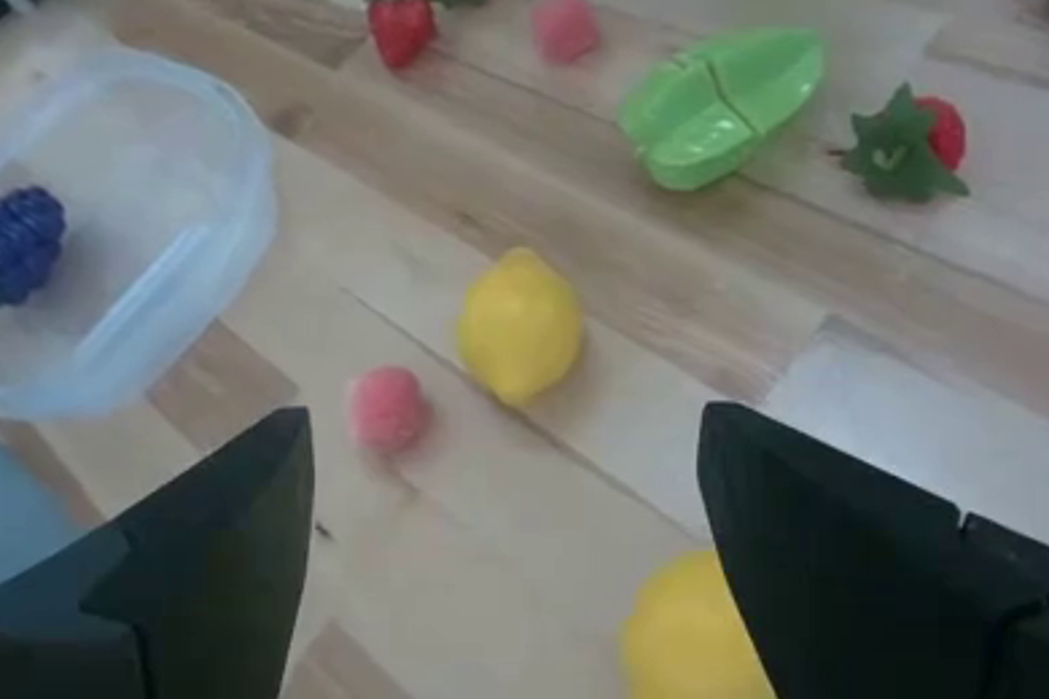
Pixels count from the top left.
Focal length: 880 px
The purple berry would end up on which side, right or left, if the picture were turned through 360°? Left
If a person described the purple berry as being to the left of the strawberry @ (x=402, y=14) here, did they get it right? Yes
